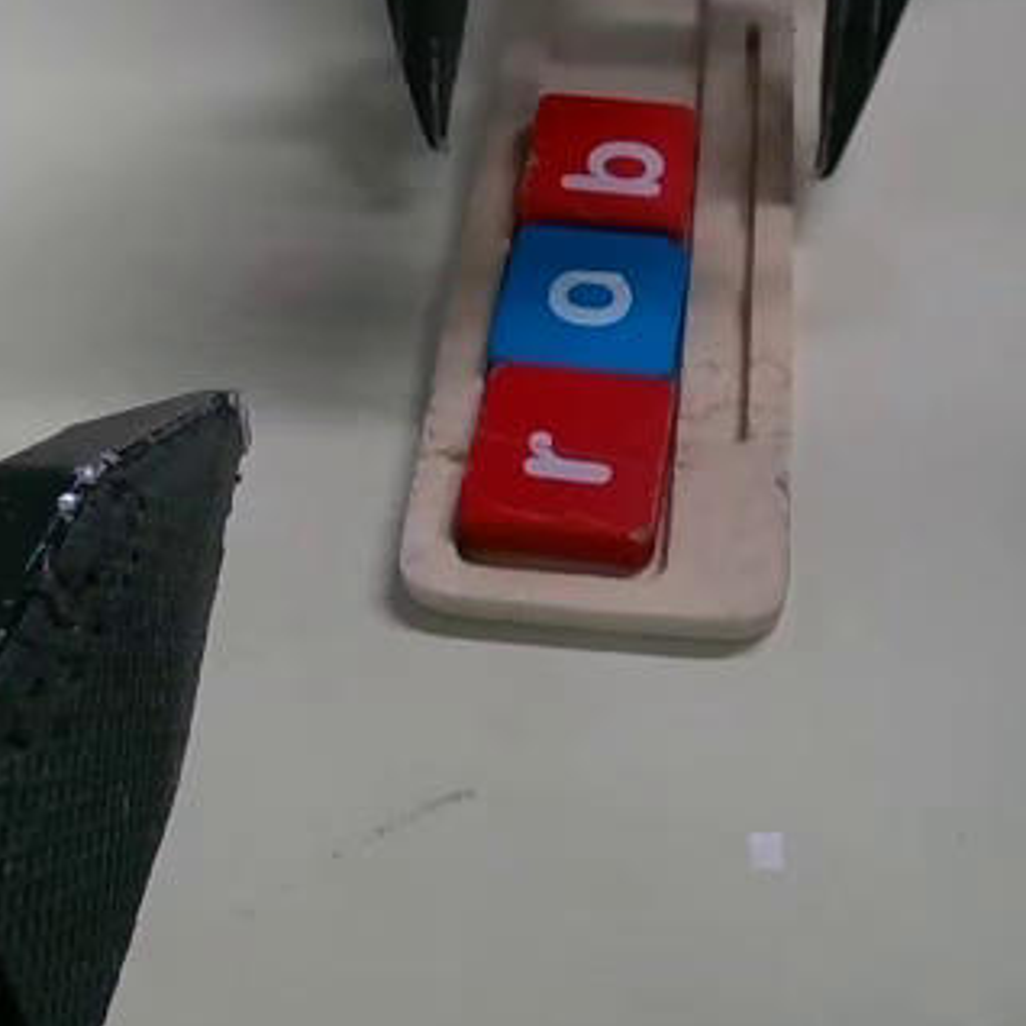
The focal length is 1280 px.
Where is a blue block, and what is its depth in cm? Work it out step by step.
Location: (588, 295)
Edge pixels: (501, 292), (681, 308)
Apparent span = √((681 - 501)² + (308 - 292)²) = 181 px
Physical span ≈ 3.1 cm
Depth = focal length × physical span / apparent span = 1280 × 3.1 / 181 = 21.9 cm
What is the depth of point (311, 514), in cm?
20.2
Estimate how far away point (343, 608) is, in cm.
19.2
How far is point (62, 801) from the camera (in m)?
0.07
